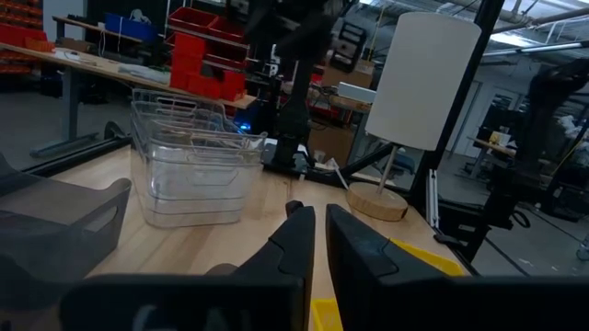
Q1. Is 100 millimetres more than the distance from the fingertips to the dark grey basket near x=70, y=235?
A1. nope

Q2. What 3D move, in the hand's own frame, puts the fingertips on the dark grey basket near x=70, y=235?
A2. 220 millimetres left, 96 millimetres down, 137 millimetres forward

